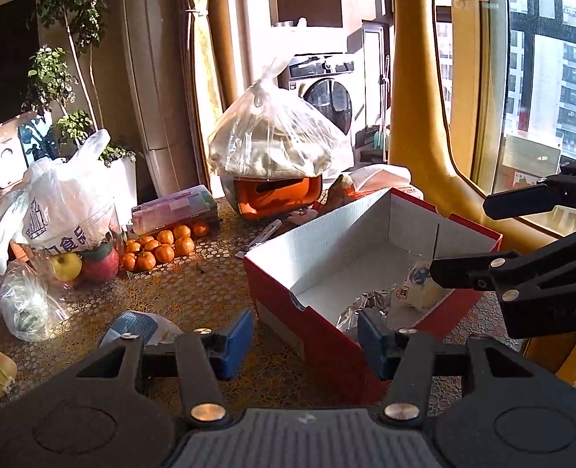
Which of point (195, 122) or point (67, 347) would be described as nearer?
point (67, 347)

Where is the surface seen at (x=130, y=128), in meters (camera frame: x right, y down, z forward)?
(-0.892, -0.592, 1.646)

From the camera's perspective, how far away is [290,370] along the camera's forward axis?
1.227 ft

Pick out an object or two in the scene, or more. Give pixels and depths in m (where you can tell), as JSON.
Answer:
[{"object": "small white packet", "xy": [420, 291], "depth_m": 0.408}, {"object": "crumpled foil wrapper", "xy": [362, 303]}, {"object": "red shoebox", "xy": [273, 282], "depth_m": 0.355}]

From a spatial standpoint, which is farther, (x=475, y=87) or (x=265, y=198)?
(x=475, y=87)

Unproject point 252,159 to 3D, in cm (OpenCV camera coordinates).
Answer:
(-6.4, -13.1, 57.1)

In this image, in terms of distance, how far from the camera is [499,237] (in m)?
0.380

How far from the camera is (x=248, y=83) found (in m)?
1.558

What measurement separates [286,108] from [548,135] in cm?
222.2

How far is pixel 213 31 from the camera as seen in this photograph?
1.397 m

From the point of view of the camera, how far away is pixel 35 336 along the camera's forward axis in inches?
16.34

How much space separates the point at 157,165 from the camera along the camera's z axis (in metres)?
1.724

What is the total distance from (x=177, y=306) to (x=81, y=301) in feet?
0.685

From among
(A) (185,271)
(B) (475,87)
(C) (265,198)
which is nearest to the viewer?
(A) (185,271)

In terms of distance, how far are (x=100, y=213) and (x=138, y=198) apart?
4.830 feet

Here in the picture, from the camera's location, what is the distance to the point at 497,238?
38.4 centimetres

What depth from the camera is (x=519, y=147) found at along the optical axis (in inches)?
68.95

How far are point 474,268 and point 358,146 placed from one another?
2.394 m
